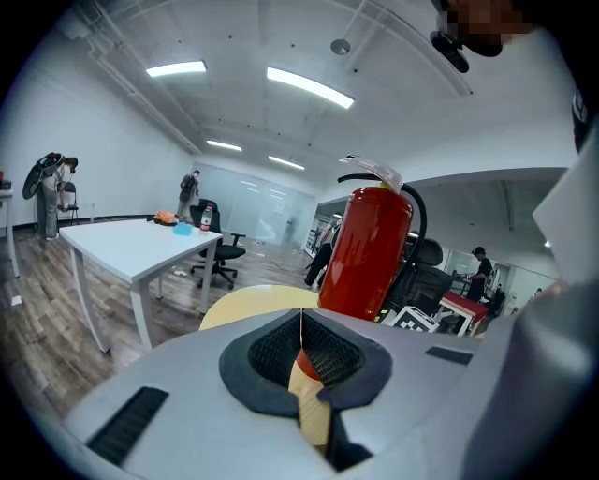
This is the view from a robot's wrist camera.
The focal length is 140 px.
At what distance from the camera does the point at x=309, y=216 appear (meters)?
5.85 m
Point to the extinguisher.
x=366, y=253
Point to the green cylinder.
green cylinder not visible
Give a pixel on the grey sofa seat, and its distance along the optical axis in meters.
not in the image
